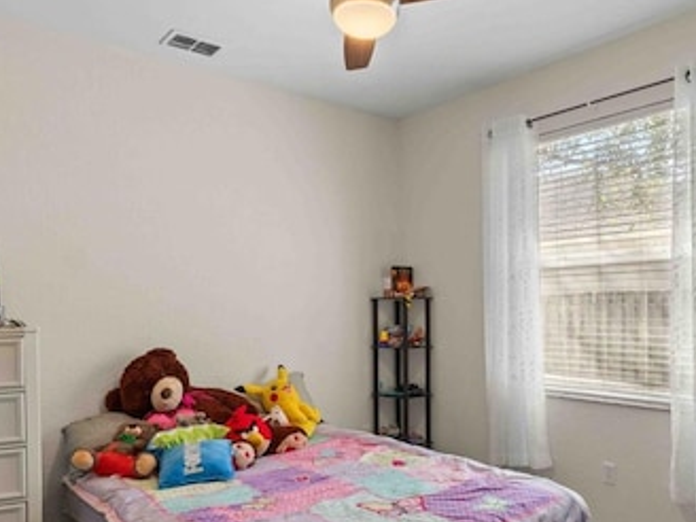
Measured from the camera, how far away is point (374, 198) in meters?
4.35

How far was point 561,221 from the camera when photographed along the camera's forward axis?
11.2 ft

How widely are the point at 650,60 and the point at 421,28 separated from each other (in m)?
1.14

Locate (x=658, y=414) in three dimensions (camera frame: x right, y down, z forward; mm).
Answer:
(1542, 762, 2878)

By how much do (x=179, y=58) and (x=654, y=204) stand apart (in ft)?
8.53

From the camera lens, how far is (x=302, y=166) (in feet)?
13.2

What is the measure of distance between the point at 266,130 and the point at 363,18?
5.87 feet

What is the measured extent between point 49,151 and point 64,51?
1.64 ft

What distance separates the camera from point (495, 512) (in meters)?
2.07

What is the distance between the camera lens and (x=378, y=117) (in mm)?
4433

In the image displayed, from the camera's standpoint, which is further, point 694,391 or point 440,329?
point 440,329

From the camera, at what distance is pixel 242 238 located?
374 cm

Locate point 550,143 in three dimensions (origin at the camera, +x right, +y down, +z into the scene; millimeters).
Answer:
(1165, -662, 3496)

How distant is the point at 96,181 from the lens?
10.7 feet

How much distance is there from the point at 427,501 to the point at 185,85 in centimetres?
259

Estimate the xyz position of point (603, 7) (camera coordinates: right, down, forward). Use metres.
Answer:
(1.18, -1.15, 2.85)

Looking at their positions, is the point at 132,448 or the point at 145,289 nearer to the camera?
the point at 132,448

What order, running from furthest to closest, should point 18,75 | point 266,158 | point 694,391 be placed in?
point 266,158, point 18,75, point 694,391

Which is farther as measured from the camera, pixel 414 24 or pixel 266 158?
pixel 266 158

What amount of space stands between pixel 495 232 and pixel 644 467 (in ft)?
4.99

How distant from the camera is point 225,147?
371cm

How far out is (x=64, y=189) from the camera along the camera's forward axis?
317cm

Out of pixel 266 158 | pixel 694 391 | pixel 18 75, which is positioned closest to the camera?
pixel 694 391
